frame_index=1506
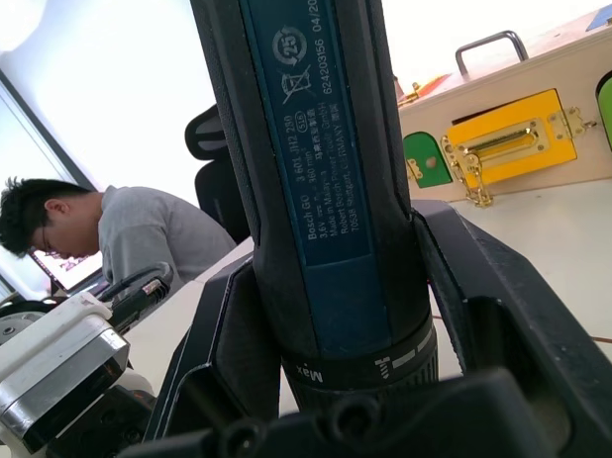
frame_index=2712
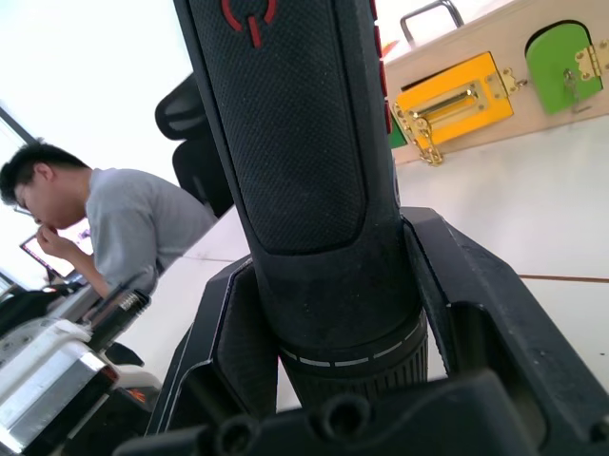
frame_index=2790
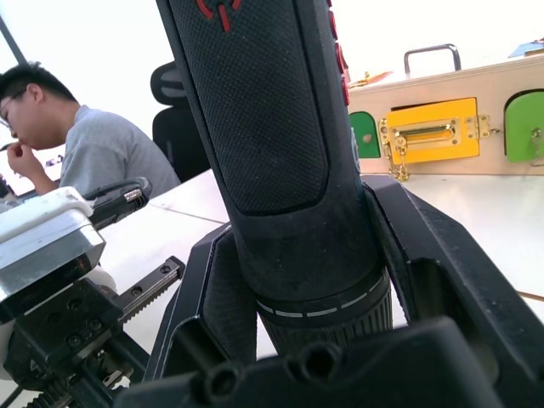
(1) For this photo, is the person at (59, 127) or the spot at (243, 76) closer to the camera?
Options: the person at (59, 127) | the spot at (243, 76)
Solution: the spot at (243, 76)
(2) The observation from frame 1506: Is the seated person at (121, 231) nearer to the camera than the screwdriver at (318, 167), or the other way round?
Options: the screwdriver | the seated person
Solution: the screwdriver
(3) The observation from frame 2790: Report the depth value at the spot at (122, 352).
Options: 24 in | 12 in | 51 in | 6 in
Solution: 6 in
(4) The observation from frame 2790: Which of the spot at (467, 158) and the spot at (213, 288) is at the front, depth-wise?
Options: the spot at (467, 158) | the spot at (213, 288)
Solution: the spot at (213, 288)
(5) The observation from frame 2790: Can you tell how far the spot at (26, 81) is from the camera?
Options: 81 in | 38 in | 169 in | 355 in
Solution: 38 in
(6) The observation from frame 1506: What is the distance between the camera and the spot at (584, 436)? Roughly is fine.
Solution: 2 in
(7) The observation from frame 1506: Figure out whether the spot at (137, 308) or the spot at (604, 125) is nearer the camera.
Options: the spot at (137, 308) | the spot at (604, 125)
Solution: the spot at (137, 308)
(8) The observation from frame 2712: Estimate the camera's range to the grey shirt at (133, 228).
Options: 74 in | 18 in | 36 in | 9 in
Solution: 36 in
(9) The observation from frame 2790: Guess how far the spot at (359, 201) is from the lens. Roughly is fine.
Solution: 3 in
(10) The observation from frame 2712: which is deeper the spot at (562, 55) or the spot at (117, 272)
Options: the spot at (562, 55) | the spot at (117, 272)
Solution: the spot at (117, 272)
